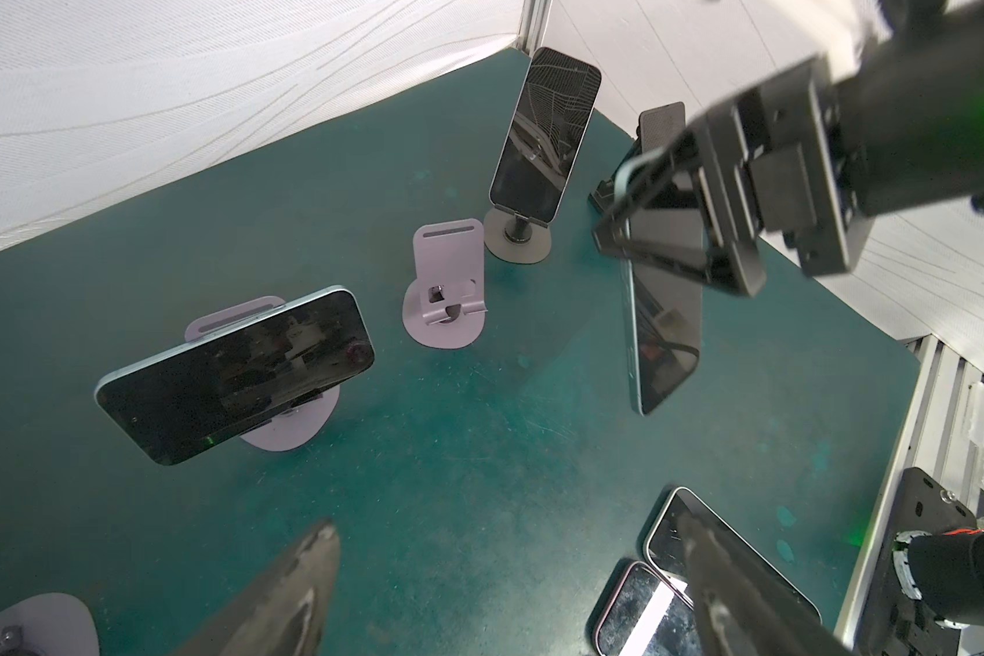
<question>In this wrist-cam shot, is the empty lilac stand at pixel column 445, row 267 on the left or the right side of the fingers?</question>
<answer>The empty lilac stand at pixel column 445, row 267? left.</answer>
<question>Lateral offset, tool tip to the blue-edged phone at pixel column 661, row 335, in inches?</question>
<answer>3.6 in right.</answer>
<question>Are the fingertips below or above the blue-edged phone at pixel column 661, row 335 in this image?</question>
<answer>In the image, the fingertips are below the blue-edged phone at pixel column 661, row 335.</answer>
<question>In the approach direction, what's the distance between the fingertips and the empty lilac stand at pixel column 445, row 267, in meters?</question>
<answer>Still 0.249 m.</answer>
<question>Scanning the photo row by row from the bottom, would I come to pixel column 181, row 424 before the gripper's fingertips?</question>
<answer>No.</answer>
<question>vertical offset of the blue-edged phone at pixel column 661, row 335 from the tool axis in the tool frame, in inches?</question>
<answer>It's 0.9 in down.</answer>
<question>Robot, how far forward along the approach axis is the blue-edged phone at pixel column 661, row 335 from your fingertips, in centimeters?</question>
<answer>13.6 cm along the approach axis.</answer>
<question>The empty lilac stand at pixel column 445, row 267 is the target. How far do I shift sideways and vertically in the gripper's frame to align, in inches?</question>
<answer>Go 2.0 in left and 0.9 in down.</answer>
